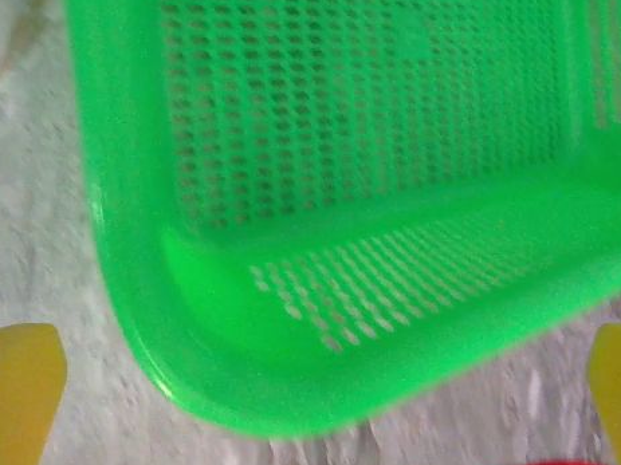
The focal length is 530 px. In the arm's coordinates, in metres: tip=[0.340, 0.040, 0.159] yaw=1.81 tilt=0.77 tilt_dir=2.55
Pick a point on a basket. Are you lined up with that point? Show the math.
Basket: at (408, 82)
Where the gripper would land if lowered vertically: (200, 295)
Error right in the image: about 0.150 m
Error up in the image: about 0.085 m
Image right, in the arm's axes = (cos(yaw), sin(yaw)) = (cos(1.81), sin(1.81)) = (-0.237, 0.972)
Image up, in the arm's axes = (-sin(yaw), cos(yaw)) = (-0.972, -0.237)
Move = error right * image right + error up * image up = 0.150 * (-0.237, 0.972) + 0.085 * (-0.972, -0.237) = (-0.118, 0.126) m
Goal = tip + move = (0.340, 0.040) + (-0.118, 0.126) = (0.222, 0.166) m
Length of the move = sqrt((-0.118)^2 + 0.126^2) = 0.173 m
Lined up (within 0.02 m)? 0.173 >= 0.02, so no
